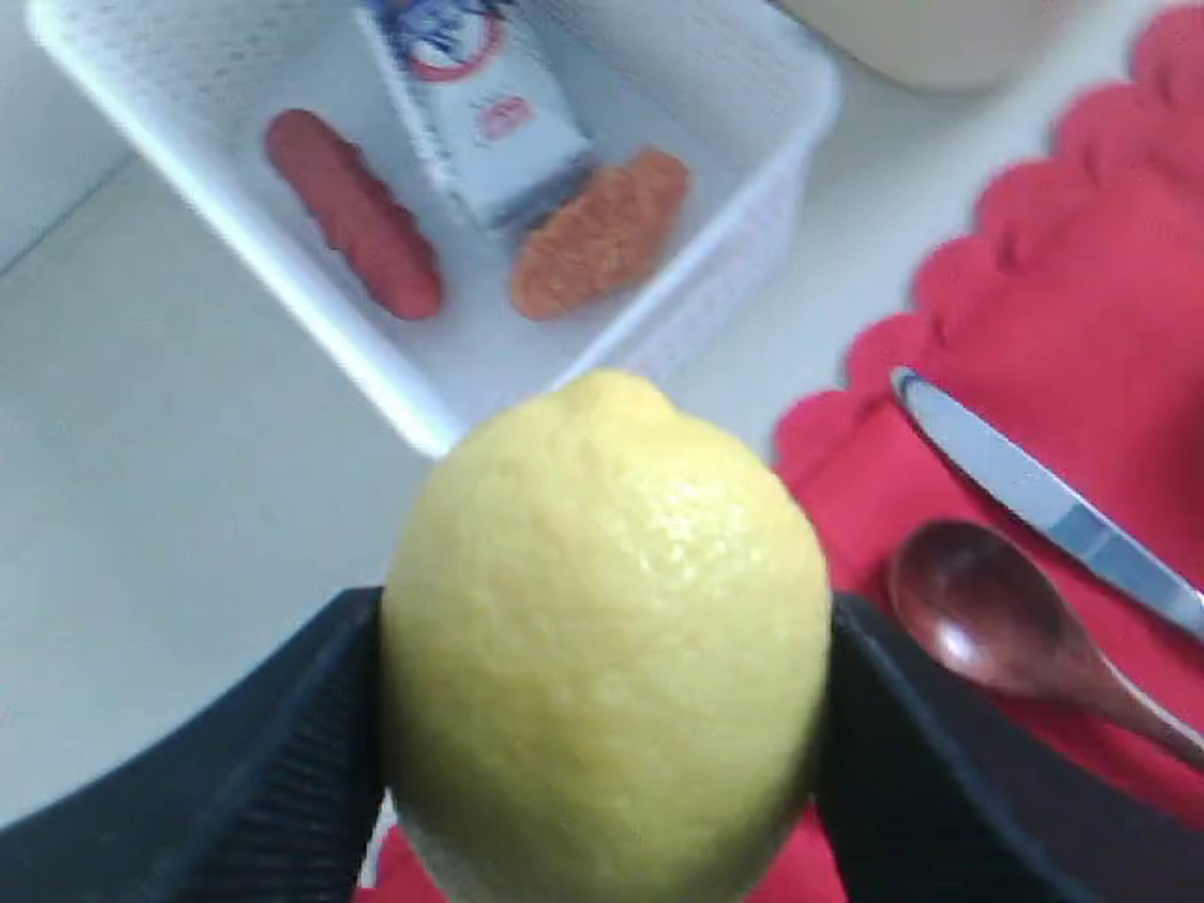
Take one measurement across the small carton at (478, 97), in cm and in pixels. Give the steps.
Physical size ≈ 5.0 cm
Endpoints: (408, 133), (546, 63)
Size in pixels = √((546 - 408)² + (133 - 63)²) = 155 px
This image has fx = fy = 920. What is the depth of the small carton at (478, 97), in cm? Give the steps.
Depth = focal length · physical size / size in pixels = 920 · 5.0 / 155 = 29.7 cm
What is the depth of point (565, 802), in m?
0.091
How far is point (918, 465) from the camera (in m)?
0.289
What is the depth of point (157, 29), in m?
0.317
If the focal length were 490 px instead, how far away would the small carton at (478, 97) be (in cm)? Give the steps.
Depth = focal length · physical size / size in pixels = 490 · 5.0 / 155 = 15.8 cm
